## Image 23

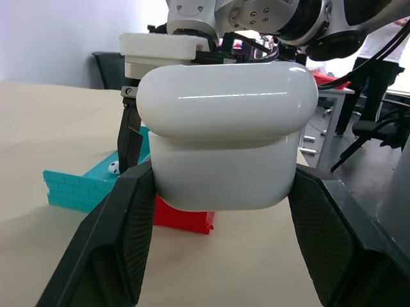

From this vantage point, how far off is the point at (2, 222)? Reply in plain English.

I'd estimate 8.0 in.

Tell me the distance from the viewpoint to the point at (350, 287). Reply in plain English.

That's 2.4 in.

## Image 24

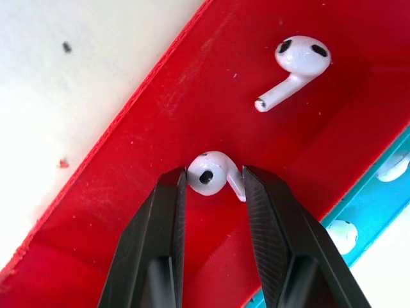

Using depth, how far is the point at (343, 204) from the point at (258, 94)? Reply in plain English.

Roughly 2.1 in in a straight line.

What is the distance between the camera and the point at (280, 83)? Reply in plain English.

The point at (280, 83) sits about 4.0 in away.

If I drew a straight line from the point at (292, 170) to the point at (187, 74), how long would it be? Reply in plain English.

The distance is about 2.4 in.

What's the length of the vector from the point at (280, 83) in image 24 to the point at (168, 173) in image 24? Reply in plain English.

~2.3 in

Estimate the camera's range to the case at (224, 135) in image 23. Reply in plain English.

Around 2.9 in.

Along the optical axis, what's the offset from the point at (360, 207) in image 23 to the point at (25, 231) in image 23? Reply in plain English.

5.2 in more distance.

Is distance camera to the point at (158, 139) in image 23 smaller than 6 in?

Yes.

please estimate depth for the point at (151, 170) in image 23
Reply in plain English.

It's about 3.4 in away.

